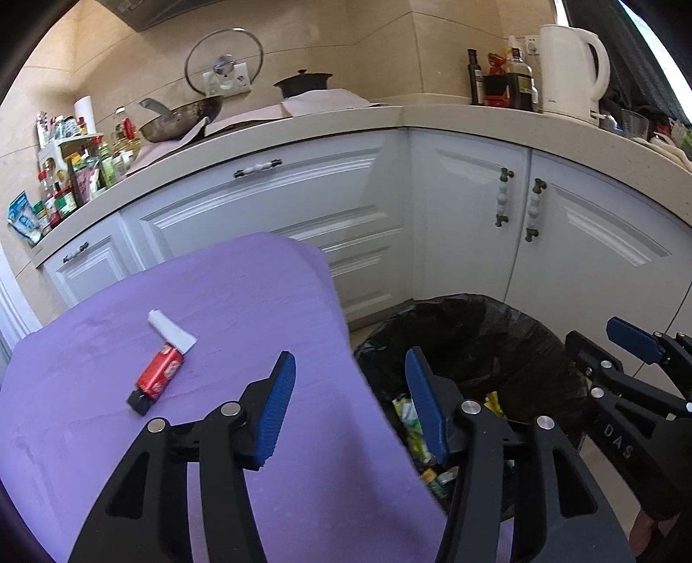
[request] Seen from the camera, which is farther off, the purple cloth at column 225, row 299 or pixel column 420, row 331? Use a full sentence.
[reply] Of the purple cloth at column 225, row 299 and pixel column 420, row 331, the one sitting further away is pixel column 420, row 331.
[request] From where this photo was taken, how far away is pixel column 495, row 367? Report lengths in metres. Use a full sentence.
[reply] The camera sees pixel column 495, row 367 at a depth of 0.31 metres.
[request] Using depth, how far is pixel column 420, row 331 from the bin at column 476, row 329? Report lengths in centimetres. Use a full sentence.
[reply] The direct distance between pixel column 420, row 331 and the bin at column 476, row 329 works out to 8 centimetres.
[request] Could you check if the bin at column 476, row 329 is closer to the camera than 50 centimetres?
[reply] yes
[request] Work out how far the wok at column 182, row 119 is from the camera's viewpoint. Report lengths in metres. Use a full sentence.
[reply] The depth of the wok at column 182, row 119 is 0.54 metres.
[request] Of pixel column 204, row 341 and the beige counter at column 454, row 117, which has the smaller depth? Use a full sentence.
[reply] Of pixel column 204, row 341 and the beige counter at column 454, row 117, the shallower in depth is pixel column 204, row 341.
